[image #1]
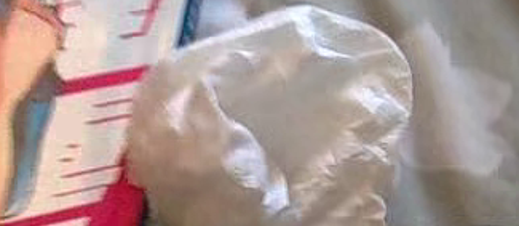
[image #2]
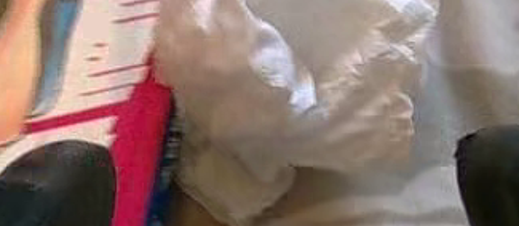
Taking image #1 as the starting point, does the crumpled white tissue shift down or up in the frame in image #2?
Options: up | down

up

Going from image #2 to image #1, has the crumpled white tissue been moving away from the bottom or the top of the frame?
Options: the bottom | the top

the top

